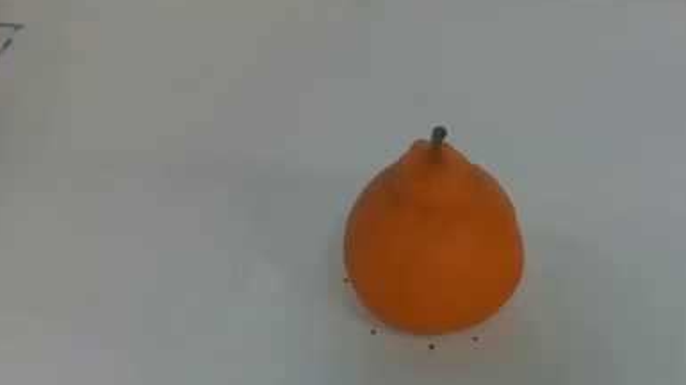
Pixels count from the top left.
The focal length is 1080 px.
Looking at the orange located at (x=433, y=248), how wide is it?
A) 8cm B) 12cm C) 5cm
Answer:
A
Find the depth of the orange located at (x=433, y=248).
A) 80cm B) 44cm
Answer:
B
